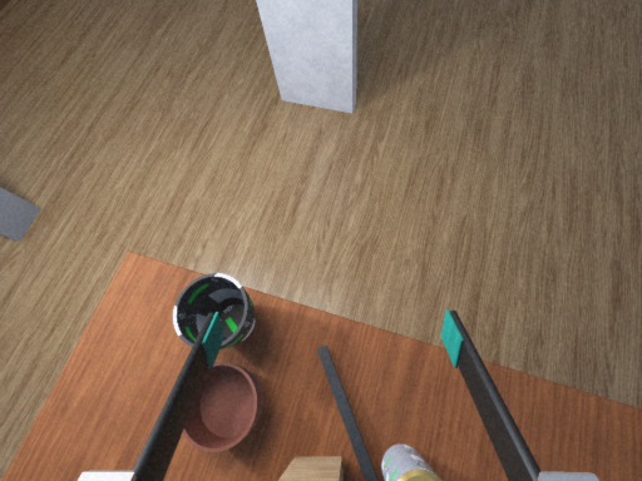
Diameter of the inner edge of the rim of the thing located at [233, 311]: 9 centimeters
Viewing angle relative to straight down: 23°
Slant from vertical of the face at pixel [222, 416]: 90°
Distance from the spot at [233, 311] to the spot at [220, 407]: 13 centimeters
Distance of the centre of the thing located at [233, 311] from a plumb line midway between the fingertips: 18 centimeters
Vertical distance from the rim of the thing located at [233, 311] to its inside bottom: 10 centimeters
